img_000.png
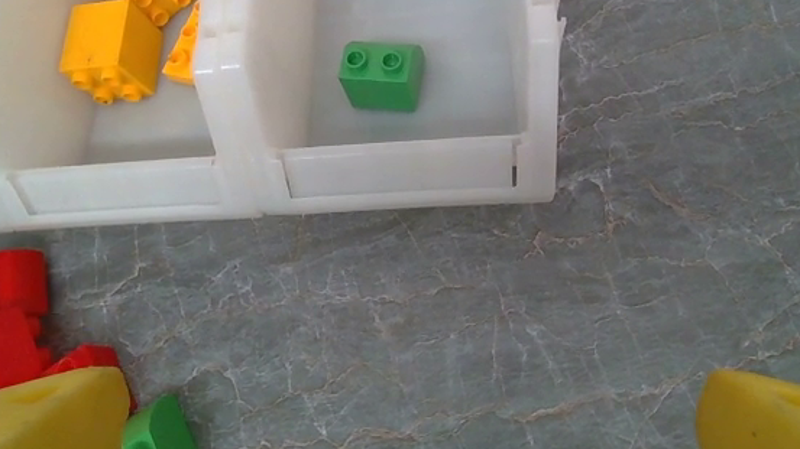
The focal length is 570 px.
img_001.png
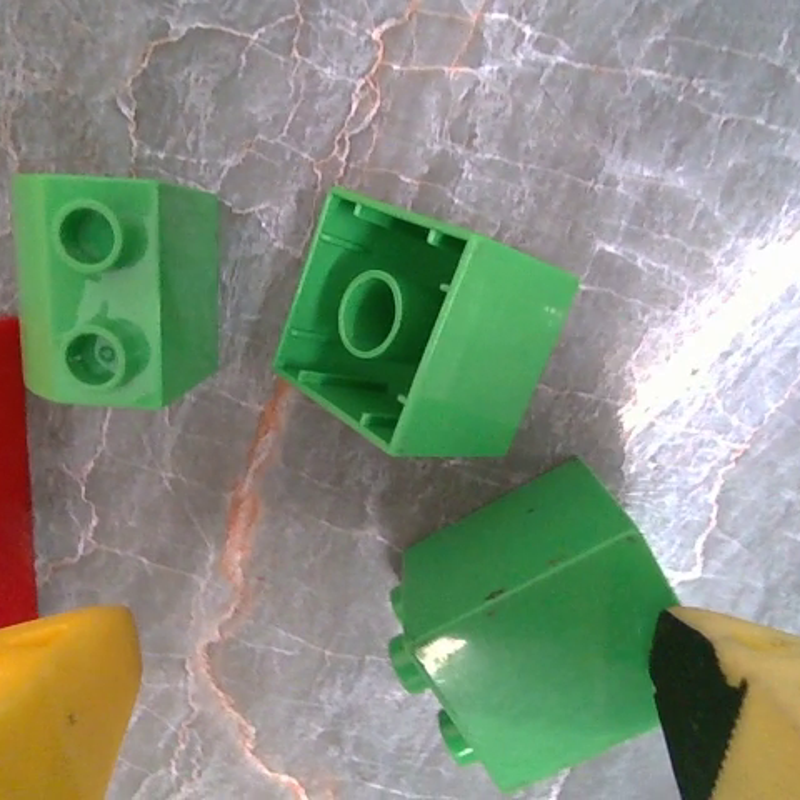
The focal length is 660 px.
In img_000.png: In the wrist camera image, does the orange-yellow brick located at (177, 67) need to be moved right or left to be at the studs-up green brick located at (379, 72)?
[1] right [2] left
1
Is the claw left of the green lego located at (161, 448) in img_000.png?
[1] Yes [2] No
2
